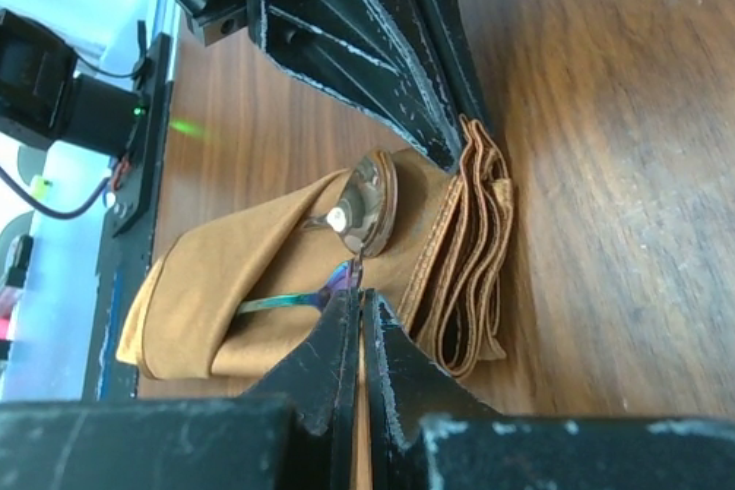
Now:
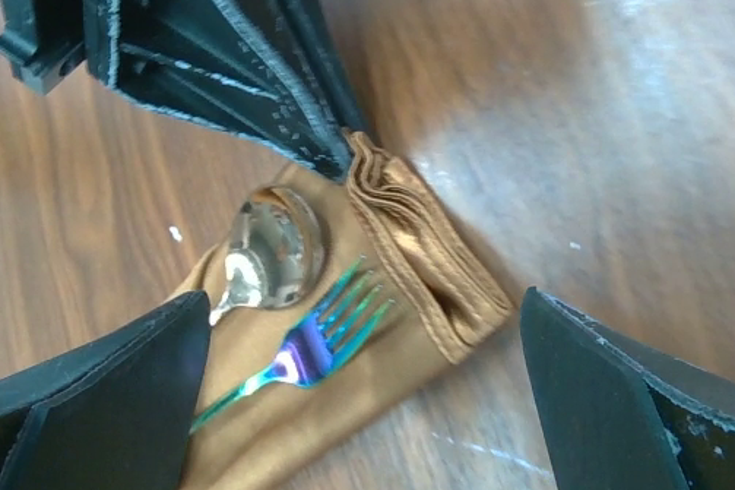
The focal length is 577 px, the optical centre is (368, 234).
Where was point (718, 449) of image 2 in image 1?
on the gripper
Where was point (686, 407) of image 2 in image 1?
on the gripper
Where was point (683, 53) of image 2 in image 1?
out of view
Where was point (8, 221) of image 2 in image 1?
[211, 201]
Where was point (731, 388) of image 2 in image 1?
on the gripper
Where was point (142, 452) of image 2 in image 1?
on the gripper
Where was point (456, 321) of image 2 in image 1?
moved
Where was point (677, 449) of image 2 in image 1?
on the gripper
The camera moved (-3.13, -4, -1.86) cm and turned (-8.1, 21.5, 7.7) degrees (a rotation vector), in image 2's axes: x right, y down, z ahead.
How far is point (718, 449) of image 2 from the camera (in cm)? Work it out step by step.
In image 1: it moves with the camera, so can't triangulate
Depth ~ 6.6 cm
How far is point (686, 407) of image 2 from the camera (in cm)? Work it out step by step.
In image 1: it moves with the camera, so can't triangulate
Depth ~ 7.4 cm
